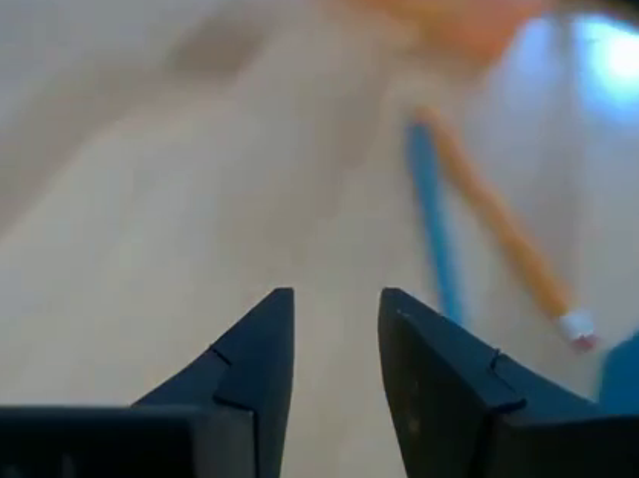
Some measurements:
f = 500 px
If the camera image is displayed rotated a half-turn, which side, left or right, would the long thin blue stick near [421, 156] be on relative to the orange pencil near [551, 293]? Right
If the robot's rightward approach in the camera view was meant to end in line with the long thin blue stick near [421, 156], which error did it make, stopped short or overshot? Stopped short
